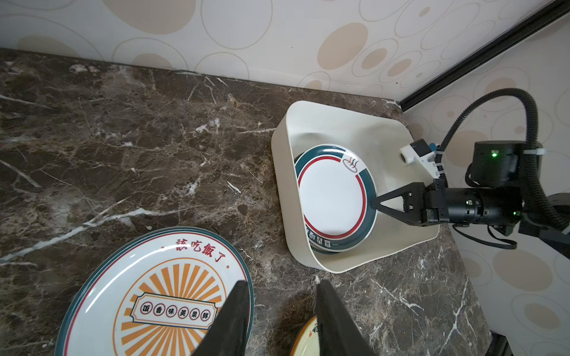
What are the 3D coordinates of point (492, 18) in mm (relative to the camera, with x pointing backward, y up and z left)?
(-454, 340, -479)

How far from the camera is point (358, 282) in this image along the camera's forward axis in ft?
1.243

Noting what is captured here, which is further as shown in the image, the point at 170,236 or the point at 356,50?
the point at 356,50

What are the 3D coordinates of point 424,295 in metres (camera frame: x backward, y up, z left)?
(-0.463, -0.255, -0.330)

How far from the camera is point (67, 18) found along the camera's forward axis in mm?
233

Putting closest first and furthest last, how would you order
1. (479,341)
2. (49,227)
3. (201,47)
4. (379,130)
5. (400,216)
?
(49,227), (201,47), (400,216), (379,130), (479,341)

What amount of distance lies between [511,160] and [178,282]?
1.572 feet

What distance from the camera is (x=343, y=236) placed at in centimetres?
35.8

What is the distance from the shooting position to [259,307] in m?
0.283

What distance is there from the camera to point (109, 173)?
24.3cm

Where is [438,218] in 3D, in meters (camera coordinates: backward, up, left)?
(-0.308, -0.058, -0.241)

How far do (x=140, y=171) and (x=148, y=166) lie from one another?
12 mm

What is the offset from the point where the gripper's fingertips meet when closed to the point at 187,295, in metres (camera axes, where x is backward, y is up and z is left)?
(-0.145, -0.081, 0.113)

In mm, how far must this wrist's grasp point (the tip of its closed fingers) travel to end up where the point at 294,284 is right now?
249

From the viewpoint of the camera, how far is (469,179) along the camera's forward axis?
0.340 metres

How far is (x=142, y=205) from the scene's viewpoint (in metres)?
0.251

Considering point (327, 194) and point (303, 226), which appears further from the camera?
point (327, 194)

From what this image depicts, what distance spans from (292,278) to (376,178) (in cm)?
30.1

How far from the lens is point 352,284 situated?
14.67 inches

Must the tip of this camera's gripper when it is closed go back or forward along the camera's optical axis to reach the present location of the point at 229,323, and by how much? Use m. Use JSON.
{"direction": "back", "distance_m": 0.027}

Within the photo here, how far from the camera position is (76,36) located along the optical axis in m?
0.253

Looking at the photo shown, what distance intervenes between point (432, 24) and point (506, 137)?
1.230ft

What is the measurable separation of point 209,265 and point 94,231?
130 millimetres

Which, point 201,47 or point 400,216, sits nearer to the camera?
point 201,47

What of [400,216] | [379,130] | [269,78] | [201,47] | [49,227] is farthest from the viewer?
[379,130]

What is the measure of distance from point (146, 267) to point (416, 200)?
40.8cm

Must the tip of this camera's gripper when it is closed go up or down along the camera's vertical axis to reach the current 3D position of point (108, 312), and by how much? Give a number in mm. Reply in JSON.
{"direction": "down", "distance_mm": 77}
